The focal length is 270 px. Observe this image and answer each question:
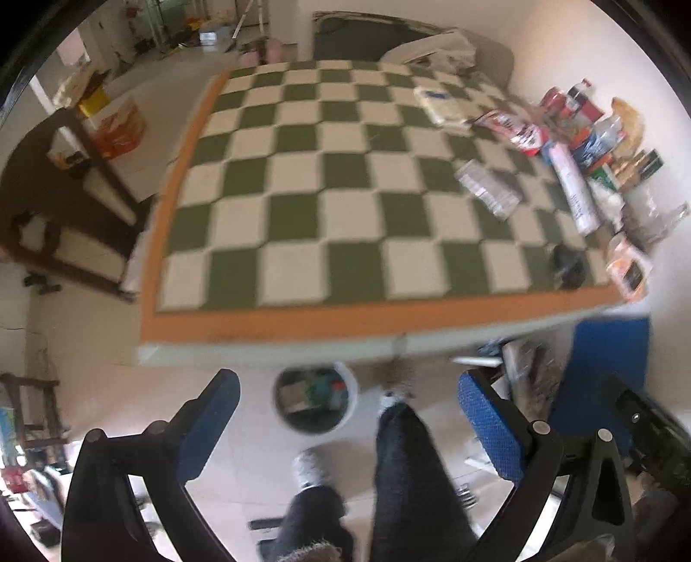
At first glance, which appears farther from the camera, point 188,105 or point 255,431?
point 188,105

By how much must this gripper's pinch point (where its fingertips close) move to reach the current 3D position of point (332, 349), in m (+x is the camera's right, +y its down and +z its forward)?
(-0.017, 0.023, 0.153)

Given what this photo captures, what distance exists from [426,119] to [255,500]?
1311mm

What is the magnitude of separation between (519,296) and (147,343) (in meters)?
0.499

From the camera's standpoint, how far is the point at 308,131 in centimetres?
37.4

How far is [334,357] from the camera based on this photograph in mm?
288

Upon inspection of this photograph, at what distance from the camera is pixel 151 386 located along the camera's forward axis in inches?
33.53

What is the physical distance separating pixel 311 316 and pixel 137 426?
1.157 metres

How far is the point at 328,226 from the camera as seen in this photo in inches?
12.63

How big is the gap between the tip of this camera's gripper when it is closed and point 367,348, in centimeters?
16.2

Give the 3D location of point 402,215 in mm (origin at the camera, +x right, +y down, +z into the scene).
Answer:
(72, -107, 337)

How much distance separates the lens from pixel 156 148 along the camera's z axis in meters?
1.241

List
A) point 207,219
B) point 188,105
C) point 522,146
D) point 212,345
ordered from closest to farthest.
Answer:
point 212,345 < point 207,219 < point 522,146 < point 188,105

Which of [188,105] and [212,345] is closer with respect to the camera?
[212,345]

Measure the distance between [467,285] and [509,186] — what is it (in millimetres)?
243

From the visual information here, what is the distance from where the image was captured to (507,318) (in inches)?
12.18

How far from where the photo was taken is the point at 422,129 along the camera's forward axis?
0.407m

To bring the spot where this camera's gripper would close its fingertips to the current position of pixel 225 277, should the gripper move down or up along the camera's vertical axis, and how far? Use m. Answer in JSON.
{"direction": "up", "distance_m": 0.056}

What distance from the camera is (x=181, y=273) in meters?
0.283

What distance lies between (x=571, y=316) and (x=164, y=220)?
2.189ft

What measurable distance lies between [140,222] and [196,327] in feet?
2.200

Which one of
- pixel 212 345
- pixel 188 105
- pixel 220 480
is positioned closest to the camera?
pixel 212 345

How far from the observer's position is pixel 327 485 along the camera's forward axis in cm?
75.3

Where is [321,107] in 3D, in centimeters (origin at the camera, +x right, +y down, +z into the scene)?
(-4.8, -34.8, 40.0)

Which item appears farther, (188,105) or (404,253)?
(188,105)

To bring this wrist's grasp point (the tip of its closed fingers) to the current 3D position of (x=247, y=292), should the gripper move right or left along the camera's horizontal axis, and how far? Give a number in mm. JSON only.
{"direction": "left", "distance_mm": 114}

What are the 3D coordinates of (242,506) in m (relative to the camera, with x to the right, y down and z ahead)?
(-0.421, 0.841, 0.752)
